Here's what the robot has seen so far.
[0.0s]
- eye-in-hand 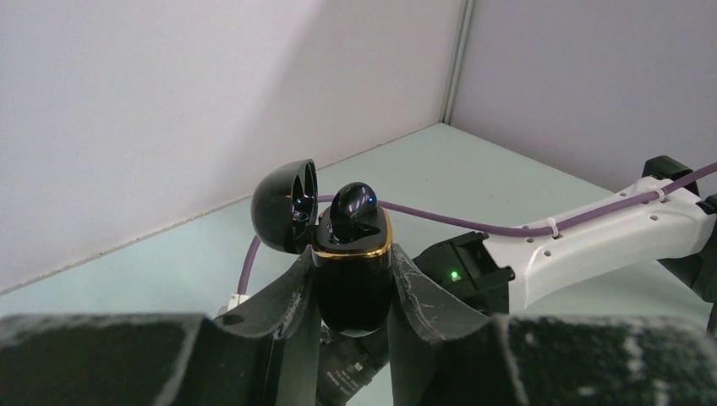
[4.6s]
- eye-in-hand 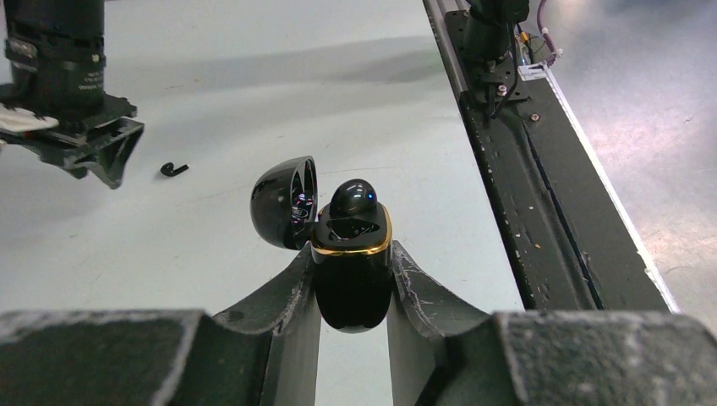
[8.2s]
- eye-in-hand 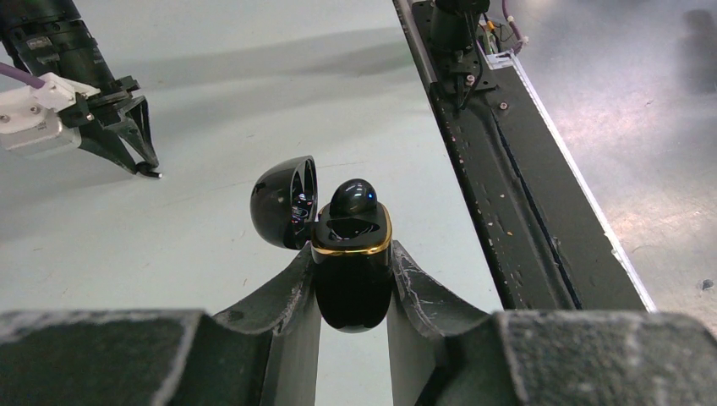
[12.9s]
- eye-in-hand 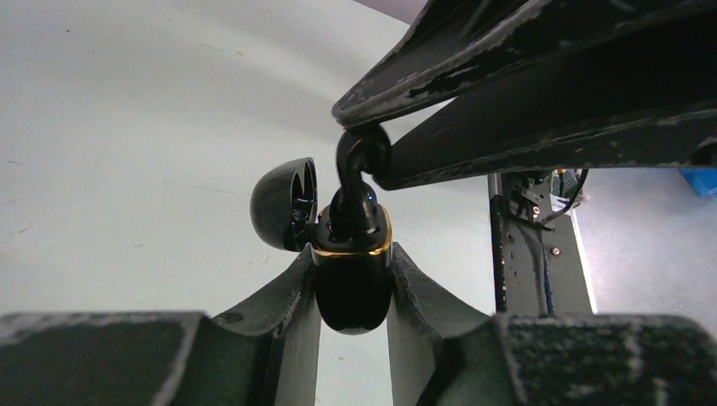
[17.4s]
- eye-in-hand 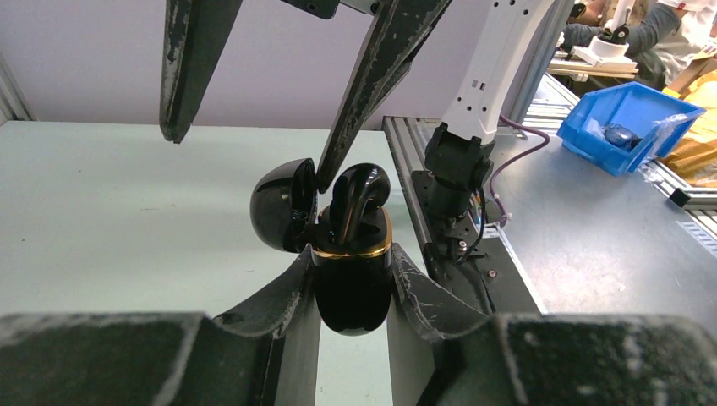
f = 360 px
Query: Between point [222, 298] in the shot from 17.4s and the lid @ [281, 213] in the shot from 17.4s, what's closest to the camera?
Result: lid @ [281, 213] in the shot from 17.4s
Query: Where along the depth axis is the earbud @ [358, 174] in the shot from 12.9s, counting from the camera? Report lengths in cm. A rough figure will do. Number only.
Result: 10
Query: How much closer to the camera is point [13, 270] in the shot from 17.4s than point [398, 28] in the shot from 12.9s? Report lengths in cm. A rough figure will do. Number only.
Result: 18
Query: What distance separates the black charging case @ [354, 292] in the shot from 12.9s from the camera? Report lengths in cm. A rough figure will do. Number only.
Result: 10
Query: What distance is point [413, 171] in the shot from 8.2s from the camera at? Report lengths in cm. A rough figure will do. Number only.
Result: 42
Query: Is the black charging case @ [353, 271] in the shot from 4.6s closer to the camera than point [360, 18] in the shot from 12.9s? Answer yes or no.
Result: yes
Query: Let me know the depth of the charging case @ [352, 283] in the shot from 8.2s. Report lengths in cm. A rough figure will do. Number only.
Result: 10
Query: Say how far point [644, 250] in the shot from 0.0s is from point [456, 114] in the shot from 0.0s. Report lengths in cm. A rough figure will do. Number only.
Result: 86
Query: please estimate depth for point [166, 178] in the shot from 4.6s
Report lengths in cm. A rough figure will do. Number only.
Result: 44
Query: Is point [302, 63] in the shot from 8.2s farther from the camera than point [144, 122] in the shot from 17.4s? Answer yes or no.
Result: no
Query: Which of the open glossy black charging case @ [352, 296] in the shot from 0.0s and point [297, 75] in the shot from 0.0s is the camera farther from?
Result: point [297, 75] in the shot from 0.0s
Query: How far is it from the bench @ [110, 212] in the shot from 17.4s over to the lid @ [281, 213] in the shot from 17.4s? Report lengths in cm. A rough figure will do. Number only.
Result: 54
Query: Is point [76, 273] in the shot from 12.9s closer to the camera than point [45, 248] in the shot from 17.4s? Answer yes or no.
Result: yes
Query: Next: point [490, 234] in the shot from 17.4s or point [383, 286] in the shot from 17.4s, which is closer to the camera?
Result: point [383, 286] in the shot from 17.4s
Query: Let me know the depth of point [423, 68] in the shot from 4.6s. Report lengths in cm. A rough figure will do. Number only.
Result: 52
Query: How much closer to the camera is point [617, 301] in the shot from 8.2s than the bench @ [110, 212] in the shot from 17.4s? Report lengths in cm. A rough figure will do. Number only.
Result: 18
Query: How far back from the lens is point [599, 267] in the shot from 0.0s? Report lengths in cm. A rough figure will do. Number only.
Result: 32
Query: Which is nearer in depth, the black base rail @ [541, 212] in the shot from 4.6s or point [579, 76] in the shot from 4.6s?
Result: black base rail @ [541, 212] in the shot from 4.6s
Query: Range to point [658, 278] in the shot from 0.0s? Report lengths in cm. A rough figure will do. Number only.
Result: 61
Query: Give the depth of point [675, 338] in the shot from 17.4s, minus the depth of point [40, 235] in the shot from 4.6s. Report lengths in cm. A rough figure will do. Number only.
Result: -38
